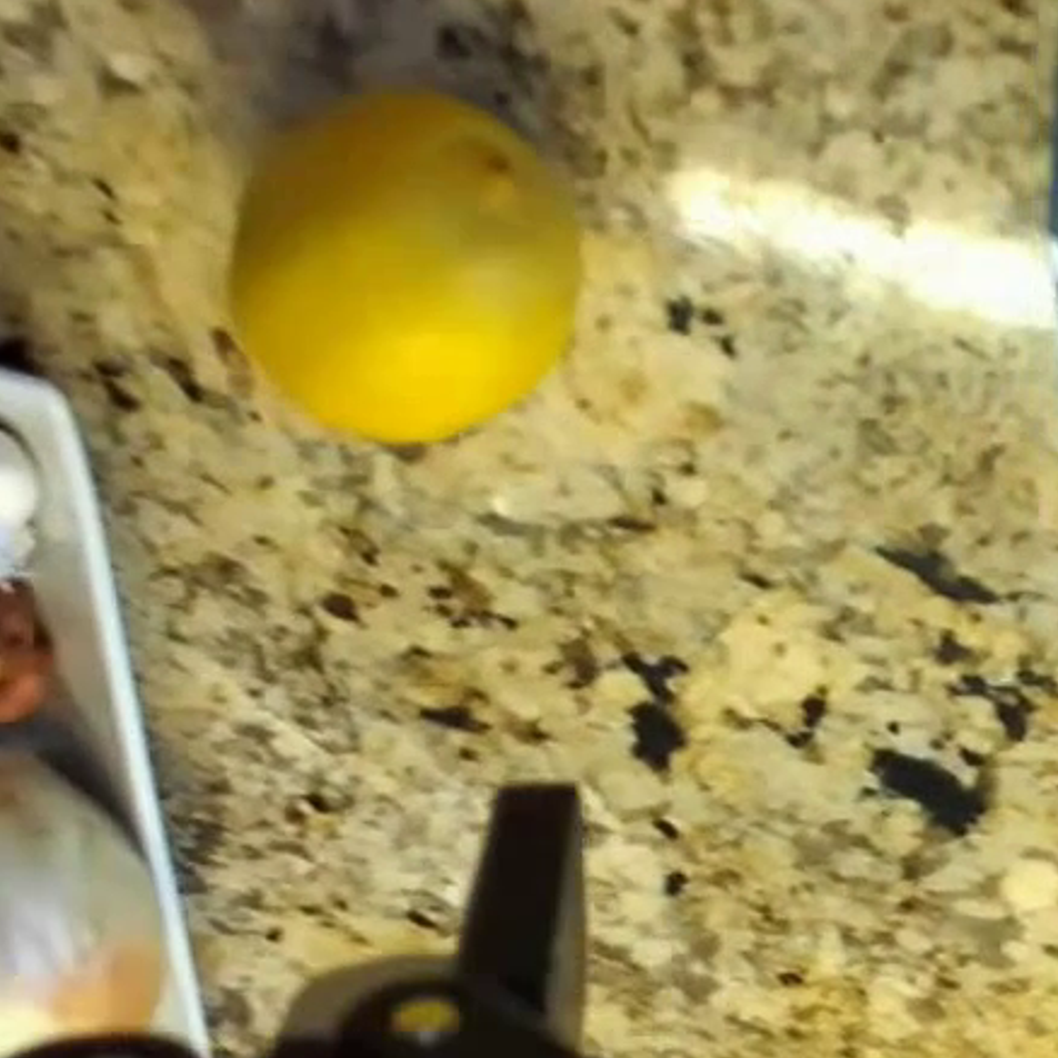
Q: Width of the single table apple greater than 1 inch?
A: yep
